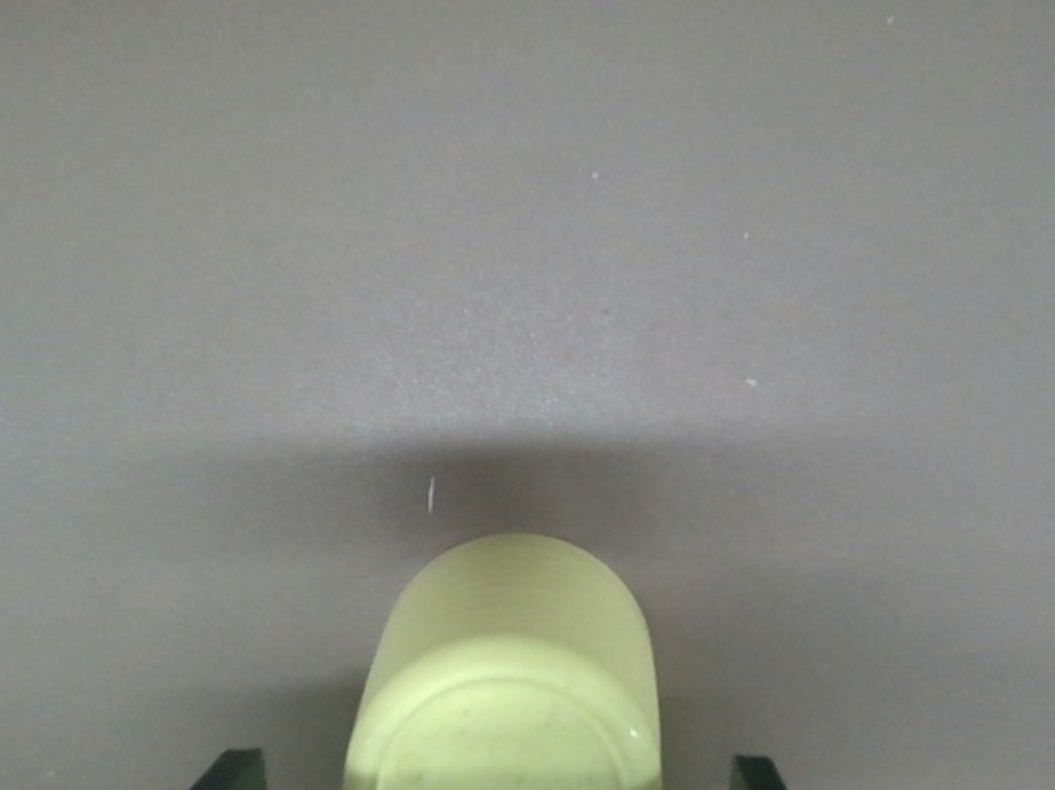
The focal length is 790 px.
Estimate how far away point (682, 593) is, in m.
0.22
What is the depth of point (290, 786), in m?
0.22
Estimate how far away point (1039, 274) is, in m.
0.22
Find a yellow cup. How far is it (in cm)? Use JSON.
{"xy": [505, 760], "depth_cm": 13.3}
